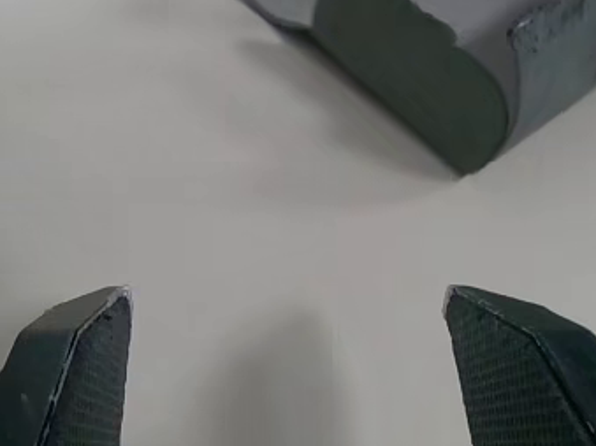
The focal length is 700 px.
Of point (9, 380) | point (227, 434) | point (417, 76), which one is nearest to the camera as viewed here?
point (9, 380)

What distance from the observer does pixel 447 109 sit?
0.161m

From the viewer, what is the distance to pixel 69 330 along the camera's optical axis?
0.077 m

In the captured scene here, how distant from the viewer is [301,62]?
183 millimetres

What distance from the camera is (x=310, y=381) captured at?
0.130 metres

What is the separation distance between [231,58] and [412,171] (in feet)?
0.179

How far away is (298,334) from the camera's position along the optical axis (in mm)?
135

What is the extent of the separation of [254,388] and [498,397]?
5.2cm

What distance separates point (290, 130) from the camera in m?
0.169

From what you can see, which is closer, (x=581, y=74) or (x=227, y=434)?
(x=227, y=434)

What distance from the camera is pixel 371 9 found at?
162mm

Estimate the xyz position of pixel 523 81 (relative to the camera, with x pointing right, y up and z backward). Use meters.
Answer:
(0.046, 0.029, -0.149)

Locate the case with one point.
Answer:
(463,37)

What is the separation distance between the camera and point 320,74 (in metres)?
0.181

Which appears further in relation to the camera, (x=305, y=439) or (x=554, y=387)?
(x=305, y=439)

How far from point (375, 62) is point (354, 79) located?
0.013m

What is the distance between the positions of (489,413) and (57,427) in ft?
0.179

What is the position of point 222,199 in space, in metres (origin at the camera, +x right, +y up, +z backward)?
(-0.017, 0.005, -0.153)
